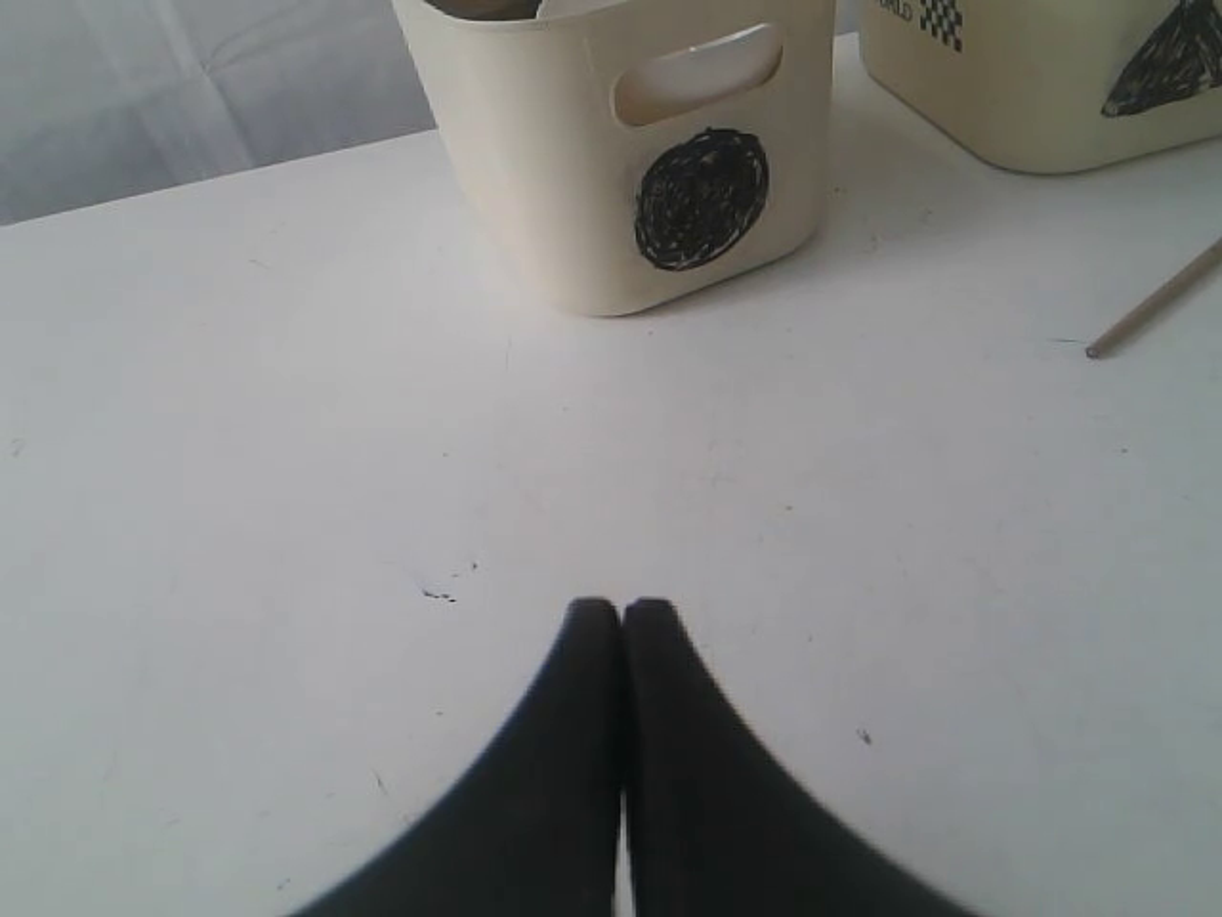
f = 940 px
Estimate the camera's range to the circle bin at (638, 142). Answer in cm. Relative to the camera, the circle bin at (638, 142) sits at a depth of 39 centimeters.
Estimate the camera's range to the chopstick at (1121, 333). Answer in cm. Relative to the camera, the chopstick at (1121, 333) sits at a depth of 38 centimeters.
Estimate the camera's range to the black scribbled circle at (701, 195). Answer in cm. Relative to the camera, the black scribbled circle at (701, 195) sits at a depth of 42 centimeters.
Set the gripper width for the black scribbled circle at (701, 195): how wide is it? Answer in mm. To fit around the black scribbled circle at (701, 195), the fingers should spread 68 millimeters.
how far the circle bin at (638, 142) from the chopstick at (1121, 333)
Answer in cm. A string stretched from the circle bin at (638, 142) to the chopstick at (1121, 333) would measure 21 centimeters.
